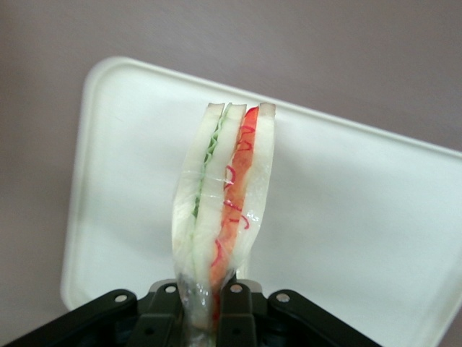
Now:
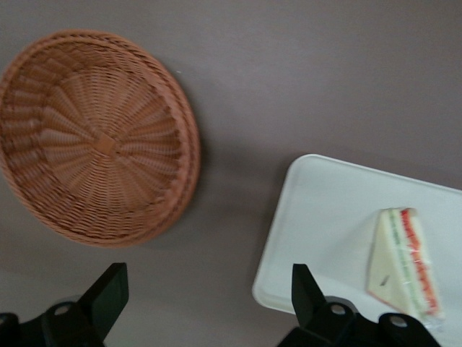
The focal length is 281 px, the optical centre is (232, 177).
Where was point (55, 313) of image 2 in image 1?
on the gripper
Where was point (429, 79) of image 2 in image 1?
out of view
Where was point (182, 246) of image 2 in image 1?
out of view
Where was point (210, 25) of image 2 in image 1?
out of view
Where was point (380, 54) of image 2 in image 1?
out of view
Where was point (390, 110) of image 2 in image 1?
out of view
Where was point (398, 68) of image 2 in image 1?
out of view
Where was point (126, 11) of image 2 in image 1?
out of view
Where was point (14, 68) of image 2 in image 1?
out of view
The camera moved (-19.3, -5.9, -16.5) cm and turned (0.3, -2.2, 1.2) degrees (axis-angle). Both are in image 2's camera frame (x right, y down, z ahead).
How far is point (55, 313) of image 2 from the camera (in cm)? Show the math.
Same point in image 1: it moves with the camera, so can't triangulate
Estimated depth: about 10.1 cm
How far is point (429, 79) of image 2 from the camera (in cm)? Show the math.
Same point in image 1: out of view, so can't triangulate
Estimated depth: about 36.8 cm
